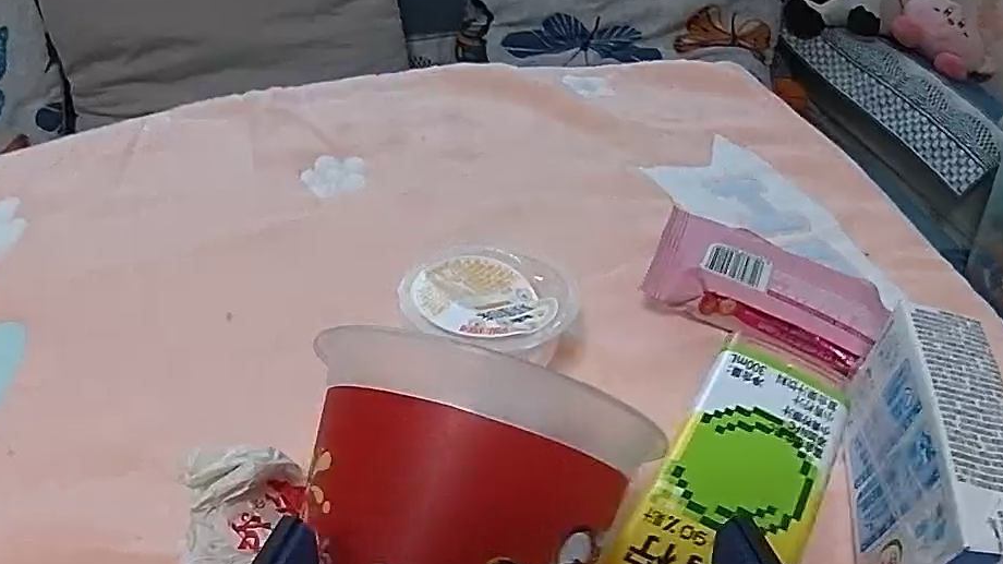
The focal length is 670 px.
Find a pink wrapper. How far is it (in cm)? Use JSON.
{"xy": [763, 286], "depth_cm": 27.9}
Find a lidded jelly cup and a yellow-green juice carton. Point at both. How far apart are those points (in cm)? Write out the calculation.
Lidded jelly cup: pixel (490, 294), depth ≈ 26.1 cm
Yellow-green juice carton: pixel (730, 472), depth ≈ 18.9 cm
Offset in the image plane ≈ 9.3 cm
Depth offset = 26.1 - 18.9 = 7.2 cm
Distance = √(offset in the image plane² + depth offset²) = √(9.3² + 7.2²) = 11.8 cm
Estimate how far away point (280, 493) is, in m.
0.179
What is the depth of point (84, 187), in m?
0.368
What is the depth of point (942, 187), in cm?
89.9
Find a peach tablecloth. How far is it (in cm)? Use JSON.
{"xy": [98, 373], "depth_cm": 26.3}
